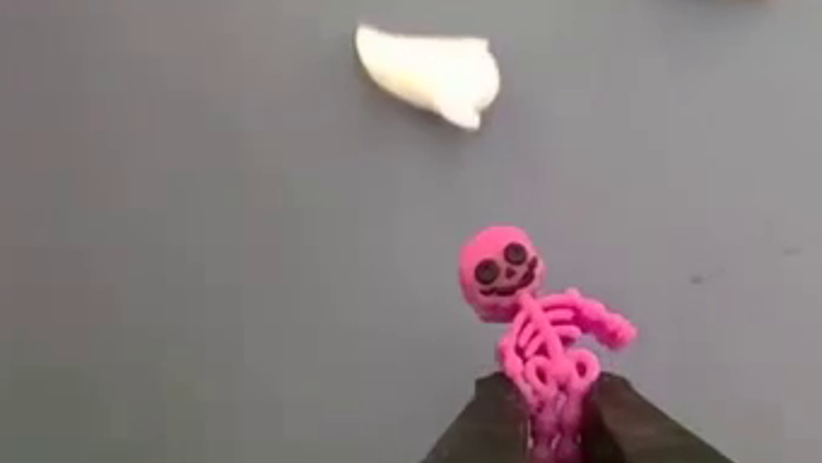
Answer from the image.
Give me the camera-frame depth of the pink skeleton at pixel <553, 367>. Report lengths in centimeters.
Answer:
10.6 centimeters
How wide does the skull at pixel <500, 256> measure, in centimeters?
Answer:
1.2 centimeters
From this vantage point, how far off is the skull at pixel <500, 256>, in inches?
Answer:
4.5 inches
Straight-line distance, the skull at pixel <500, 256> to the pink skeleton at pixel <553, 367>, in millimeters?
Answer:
18 millimeters
